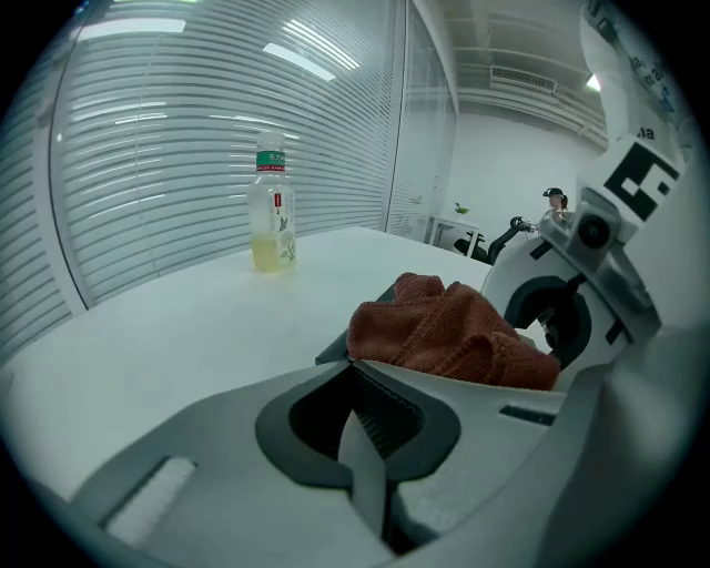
farther item, pixel (387,174) vs pixel (343,193): Pixel (387,174)
distance from camera to pixel (470,178): 195.6 cm
viewer distance to pixel (406,240): 54.0 cm
depth reading for pixel (366,210): 71.9 cm
pixel (343,193) ↔ pixel (251,214) distance: 41.9 cm
pixel (262,241) distance to camera: 22.7 cm
